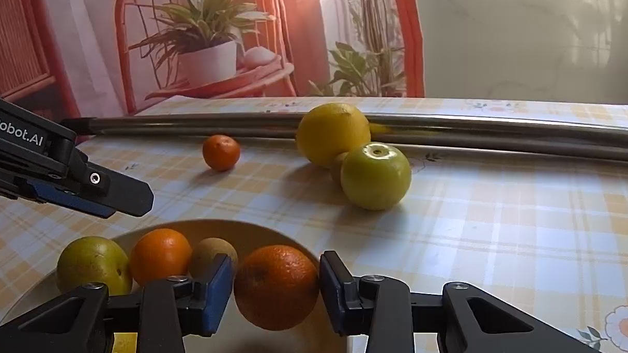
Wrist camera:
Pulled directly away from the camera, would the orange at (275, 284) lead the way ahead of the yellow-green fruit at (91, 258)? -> no
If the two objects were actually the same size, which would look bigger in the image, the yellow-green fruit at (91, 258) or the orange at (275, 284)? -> the orange
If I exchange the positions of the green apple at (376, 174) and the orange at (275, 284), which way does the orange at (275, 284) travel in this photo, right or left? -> right
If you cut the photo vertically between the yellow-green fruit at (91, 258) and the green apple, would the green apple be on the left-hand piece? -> no
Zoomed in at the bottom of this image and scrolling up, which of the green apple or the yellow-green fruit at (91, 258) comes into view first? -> the yellow-green fruit
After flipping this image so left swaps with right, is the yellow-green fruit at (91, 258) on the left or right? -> right
